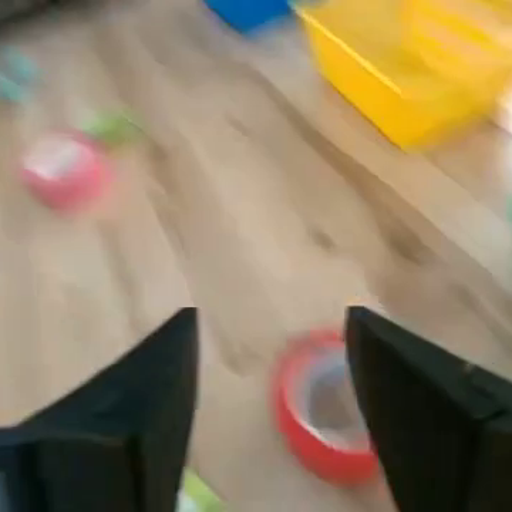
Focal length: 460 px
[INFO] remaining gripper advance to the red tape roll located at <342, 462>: 5.9 centimeters.
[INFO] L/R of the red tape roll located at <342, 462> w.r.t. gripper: Right.
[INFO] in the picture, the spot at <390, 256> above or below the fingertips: Above.
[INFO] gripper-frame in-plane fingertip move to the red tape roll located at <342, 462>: 3.3 centimeters to the right, 9.8 centimeters down.
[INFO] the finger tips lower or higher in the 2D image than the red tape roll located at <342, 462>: Higher.
